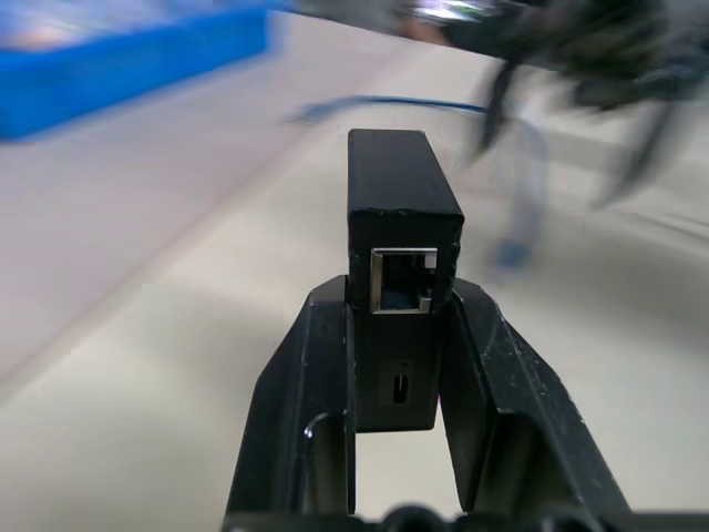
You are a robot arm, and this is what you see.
<question>What's the distance to the small black box at x=401, y=237 from the camera position, in inches?</question>
<answer>I'd estimate 2.9 inches.</answer>
<question>Straight-line distance, the point at x=366, y=265 to the small black box at x=401, y=237, in inches?</question>
<answer>approx 0.3 inches</answer>
<question>The point at x=152, y=243 is it farther from camera than the point at x=654, y=503? (yes/no)</question>
<answer>yes</answer>
